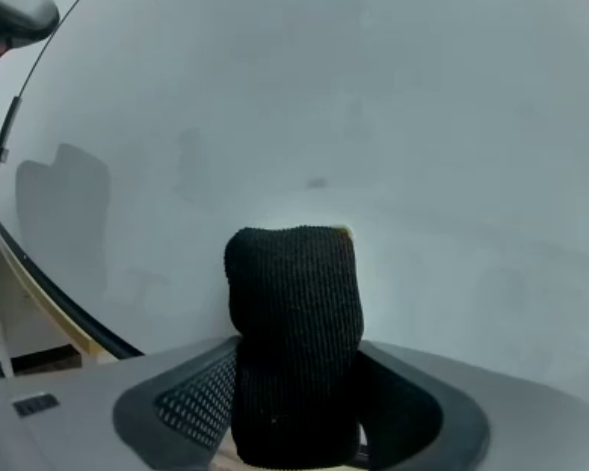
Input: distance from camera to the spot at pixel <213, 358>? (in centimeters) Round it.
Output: 9 cm
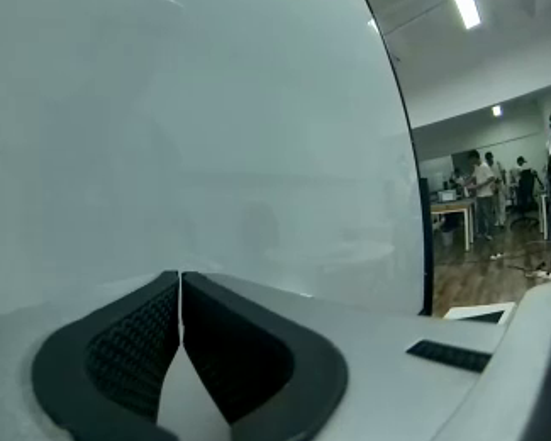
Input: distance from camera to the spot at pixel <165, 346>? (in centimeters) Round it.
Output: 10 cm
